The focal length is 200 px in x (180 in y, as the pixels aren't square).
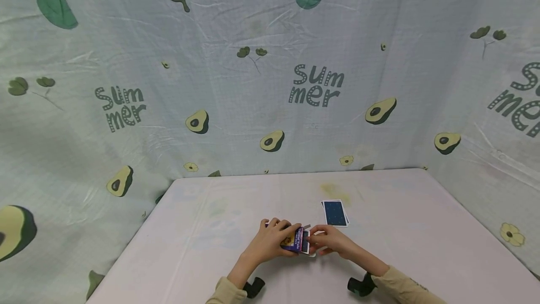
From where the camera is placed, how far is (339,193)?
68.4cm

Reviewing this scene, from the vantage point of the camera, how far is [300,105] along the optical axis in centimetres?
64.5

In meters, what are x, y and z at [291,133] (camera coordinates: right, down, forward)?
(0.066, -0.075, 0.702)

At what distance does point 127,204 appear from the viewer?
590 millimetres

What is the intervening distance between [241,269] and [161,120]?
0.553 metres

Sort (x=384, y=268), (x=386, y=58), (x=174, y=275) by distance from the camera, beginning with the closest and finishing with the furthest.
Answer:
(x=384, y=268) < (x=174, y=275) < (x=386, y=58)

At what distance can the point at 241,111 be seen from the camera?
2.169 ft

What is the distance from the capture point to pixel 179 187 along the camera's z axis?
2.590 feet

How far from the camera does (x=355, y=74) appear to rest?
0.577m

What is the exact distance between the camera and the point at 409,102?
62.3 cm

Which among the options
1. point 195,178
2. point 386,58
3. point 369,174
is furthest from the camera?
point 195,178

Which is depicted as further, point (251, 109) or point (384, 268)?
point (251, 109)

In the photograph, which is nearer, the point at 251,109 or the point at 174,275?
the point at 174,275

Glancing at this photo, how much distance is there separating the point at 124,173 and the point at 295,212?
1.717 ft

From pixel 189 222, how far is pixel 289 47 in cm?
64.3

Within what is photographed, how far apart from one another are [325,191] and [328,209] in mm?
82

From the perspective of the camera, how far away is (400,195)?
650 millimetres

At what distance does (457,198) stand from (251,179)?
0.680 metres

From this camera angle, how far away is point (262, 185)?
76.5 centimetres

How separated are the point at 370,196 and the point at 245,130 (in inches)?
18.87

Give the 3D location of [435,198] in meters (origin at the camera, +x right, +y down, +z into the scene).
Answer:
(0.506, 0.160, 0.627)

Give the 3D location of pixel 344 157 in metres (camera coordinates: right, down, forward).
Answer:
(0.273, 0.021, 0.761)

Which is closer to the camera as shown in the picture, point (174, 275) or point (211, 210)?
point (174, 275)
